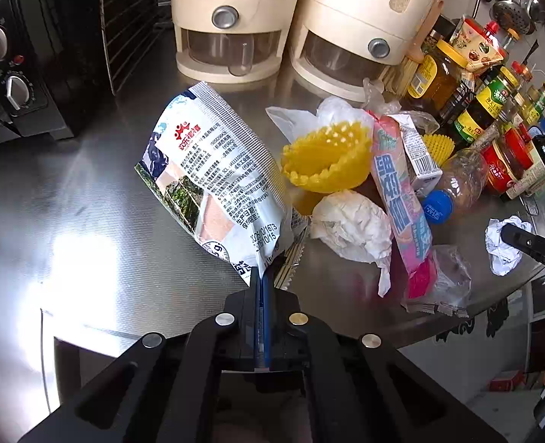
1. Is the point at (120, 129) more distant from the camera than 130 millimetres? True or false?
true
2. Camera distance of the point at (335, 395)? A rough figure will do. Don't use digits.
forty-five millimetres
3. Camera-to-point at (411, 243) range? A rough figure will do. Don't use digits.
one hundred thirty-five millimetres
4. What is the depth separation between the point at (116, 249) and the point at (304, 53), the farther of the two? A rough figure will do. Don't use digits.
one hundred twenty millimetres
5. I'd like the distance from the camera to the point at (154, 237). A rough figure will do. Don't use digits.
one hundred fifty-nine millimetres
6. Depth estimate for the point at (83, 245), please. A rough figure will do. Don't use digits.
one hundred forty-three millimetres
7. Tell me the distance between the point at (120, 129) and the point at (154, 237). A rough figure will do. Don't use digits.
one hundred thirty-four millimetres
